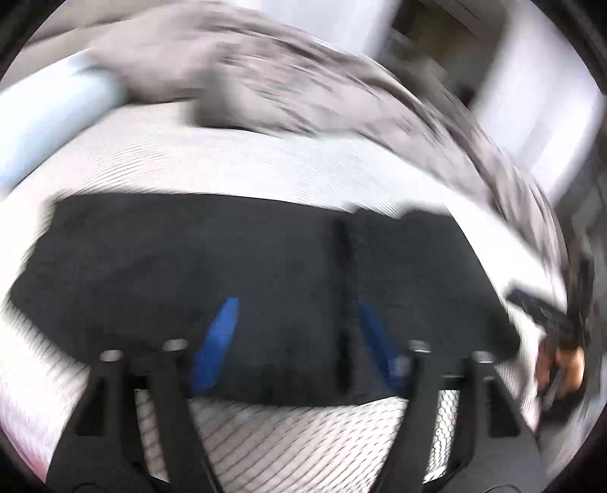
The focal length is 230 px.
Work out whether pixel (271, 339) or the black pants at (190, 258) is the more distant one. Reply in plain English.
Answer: The black pants at (190, 258) is farther.
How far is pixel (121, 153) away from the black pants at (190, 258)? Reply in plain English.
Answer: 27.9 centimetres or so.
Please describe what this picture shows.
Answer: A dark folded garment lies on a white textured mattress, with a crumpled grey-beige cover behind it and gripper fingers at the bottom edge.
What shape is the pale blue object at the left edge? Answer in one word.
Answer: cylindrical
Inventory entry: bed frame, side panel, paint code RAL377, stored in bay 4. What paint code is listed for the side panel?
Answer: The paint code listed is RAL377.
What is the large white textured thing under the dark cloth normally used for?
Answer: sleeping or lying on
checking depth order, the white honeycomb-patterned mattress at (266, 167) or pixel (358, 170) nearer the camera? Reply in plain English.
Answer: It looks like the white honeycomb-patterned mattress at (266, 167) is nearer.
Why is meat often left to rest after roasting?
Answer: Resting lets the juices settle back through the meat so that it stays moist when cut.
